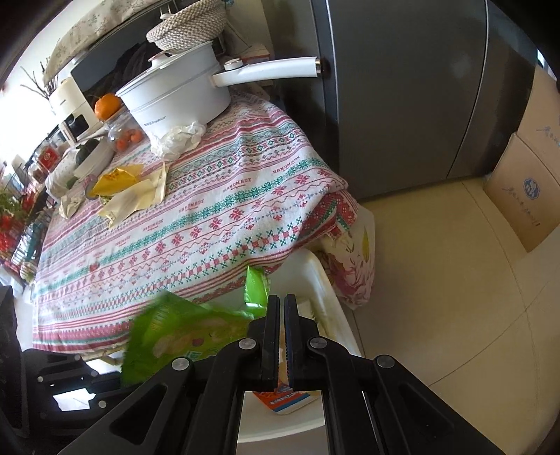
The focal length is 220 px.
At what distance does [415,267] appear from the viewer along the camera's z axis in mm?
474

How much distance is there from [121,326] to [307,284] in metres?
0.260

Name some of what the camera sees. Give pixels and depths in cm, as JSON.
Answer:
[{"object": "grey fridge", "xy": [402, 87], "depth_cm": 26.9}, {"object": "orange-and-blue packet", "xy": [290, 399], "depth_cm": 26.3}, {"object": "bin", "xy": [325, 280], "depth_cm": 24.4}, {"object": "white pot", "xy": [178, 94], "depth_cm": 28.3}, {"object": "crumpled tissue", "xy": [178, 138], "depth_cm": 32.6}]

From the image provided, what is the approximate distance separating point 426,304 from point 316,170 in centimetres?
43.5

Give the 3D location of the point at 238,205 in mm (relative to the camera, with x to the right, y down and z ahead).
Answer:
(-51, -48, 249)

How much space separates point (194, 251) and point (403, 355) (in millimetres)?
472

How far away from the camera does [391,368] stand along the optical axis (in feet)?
0.205

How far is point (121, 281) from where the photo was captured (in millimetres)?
239

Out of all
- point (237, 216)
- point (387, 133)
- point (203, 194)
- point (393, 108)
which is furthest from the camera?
point (387, 133)

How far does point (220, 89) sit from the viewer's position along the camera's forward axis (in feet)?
1.114

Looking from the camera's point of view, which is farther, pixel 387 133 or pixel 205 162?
pixel 387 133

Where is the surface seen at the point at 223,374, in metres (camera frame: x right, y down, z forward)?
(-0.019, 0.043, 0.061)

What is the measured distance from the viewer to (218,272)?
0.213 m

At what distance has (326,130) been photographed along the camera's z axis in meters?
0.420

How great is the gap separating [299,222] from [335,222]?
0.206 ft

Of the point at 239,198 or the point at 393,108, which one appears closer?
the point at 239,198

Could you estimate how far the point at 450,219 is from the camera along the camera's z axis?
511 millimetres

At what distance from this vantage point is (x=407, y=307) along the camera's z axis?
0.435 m
